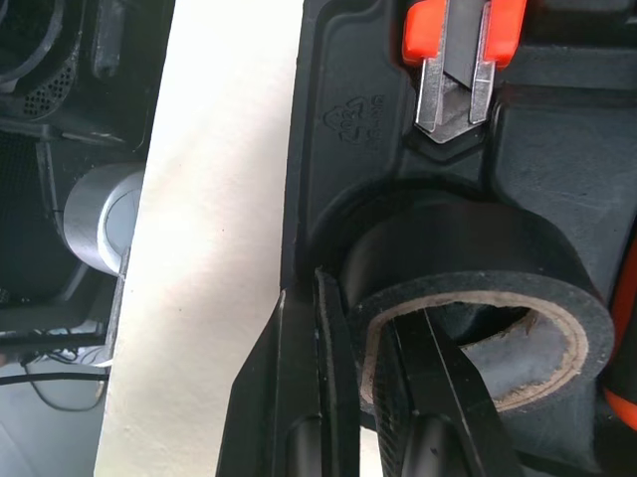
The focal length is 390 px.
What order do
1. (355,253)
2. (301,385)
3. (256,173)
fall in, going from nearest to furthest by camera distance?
(301,385)
(355,253)
(256,173)

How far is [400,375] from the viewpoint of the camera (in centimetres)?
6.5

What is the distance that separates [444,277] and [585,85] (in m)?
0.062

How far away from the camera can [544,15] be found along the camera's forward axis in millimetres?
85

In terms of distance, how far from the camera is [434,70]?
3.66 inches

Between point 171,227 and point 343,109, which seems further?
point 171,227

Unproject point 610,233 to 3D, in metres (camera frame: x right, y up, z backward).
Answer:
(0.067, 0.000, -0.088)

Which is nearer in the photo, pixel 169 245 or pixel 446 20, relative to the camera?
pixel 446 20

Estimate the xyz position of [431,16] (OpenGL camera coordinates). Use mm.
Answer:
(26, 50, -89)

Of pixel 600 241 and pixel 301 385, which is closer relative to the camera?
pixel 301 385

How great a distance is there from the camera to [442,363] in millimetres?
66

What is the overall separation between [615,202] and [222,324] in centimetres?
11.9

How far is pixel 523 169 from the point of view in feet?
0.281

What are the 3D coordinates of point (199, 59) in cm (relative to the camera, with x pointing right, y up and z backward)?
(-4.1, 6.1, -13.5)

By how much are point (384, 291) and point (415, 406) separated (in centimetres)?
2.0

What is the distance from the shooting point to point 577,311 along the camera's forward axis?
6.6 centimetres

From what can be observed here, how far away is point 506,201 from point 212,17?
0.371ft

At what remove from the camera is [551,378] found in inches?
3.22

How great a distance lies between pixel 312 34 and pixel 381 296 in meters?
0.060

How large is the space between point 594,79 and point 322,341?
0.085 m

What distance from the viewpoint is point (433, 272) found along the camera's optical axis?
6.6 cm

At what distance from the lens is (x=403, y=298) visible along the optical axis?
0.070m

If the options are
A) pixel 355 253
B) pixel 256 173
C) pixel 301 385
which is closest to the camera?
pixel 301 385
